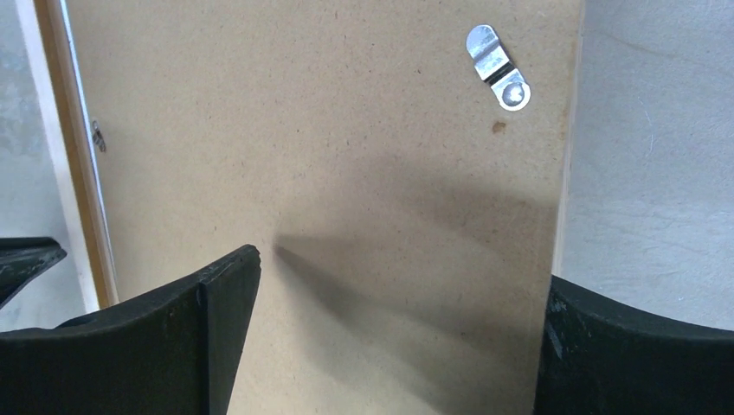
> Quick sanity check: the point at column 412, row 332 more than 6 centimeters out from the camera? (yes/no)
Yes.
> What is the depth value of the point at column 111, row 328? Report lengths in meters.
0.068
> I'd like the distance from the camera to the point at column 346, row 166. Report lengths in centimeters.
12.5
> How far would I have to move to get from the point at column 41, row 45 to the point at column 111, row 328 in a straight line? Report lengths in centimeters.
29.1
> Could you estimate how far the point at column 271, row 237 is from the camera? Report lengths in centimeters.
15.4
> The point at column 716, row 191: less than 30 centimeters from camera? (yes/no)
Yes.
